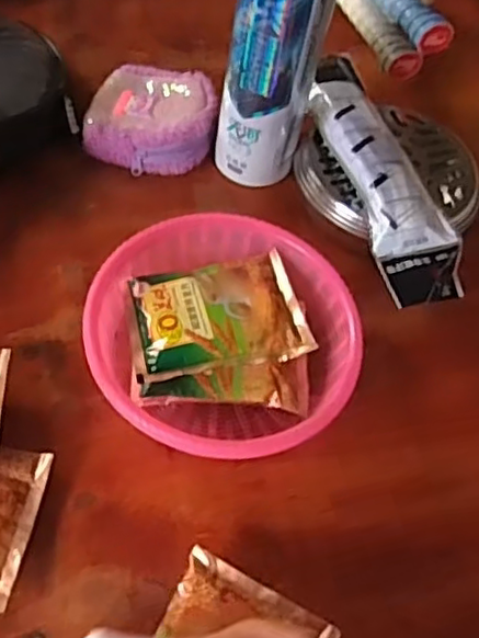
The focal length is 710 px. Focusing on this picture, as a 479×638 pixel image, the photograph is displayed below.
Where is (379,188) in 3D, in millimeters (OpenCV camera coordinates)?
(101, -95, 514)

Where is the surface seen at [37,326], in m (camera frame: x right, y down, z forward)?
(-0.140, 0.005, 0.489)

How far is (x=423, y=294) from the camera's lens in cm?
48.3

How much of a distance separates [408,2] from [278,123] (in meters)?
0.19

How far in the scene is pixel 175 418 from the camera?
1.505ft

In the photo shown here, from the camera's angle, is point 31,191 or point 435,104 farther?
point 435,104

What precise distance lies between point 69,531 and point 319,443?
6.32 inches

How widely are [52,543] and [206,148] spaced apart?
0.32 metres

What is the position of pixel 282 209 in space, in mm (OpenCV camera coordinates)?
(34, -87, 564)

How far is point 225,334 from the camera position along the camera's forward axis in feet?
1.49

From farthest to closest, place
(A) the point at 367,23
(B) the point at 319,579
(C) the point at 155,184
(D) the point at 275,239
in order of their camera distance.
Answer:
(A) the point at 367,23
(C) the point at 155,184
(D) the point at 275,239
(B) the point at 319,579

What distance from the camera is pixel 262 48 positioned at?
18.84 inches

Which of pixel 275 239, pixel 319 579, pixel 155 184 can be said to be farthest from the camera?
pixel 155 184

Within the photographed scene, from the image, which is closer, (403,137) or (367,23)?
(403,137)

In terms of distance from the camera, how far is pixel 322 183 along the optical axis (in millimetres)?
540

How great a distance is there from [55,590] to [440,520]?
0.23m

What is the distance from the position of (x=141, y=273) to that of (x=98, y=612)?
0.690 ft

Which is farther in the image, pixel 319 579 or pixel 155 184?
pixel 155 184

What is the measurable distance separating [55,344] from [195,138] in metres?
0.20

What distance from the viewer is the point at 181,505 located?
1.427ft

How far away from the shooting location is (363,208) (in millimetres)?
528

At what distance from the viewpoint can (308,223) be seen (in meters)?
0.56

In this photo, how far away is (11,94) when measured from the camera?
1.772 ft
